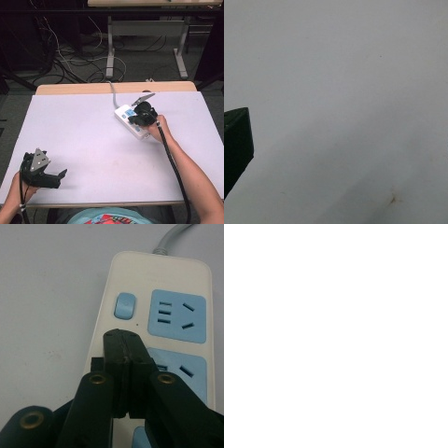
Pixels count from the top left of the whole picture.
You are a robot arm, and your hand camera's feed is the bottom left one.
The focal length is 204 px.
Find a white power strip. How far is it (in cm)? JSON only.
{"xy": [164, 275], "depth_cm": 13.8}
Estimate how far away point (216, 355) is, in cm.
14.2
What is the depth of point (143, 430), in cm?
8.5
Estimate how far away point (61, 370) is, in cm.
14.1
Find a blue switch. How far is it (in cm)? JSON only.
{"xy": [125, 305], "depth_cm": 12.6}
